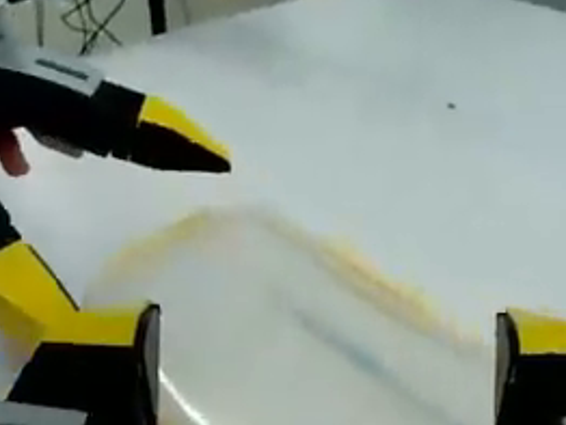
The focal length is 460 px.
- how far the point at [193, 184] from the container near [312, 398]
- ~21.2 cm.
- From this vantage point, how far off is the point at [452, 382]?
- ~22.4 cm.
- Which is nearer to the camera, would you say: the container near [312, 398] or the point at [268, 257]?
- The container near [312, 398].
- how far behind the point at [182, 121], depth-wise, is the point at [182, 374]?
- ~4.0 cm.
- Range to the point at [461, 165]?
- ~37.8 cm.
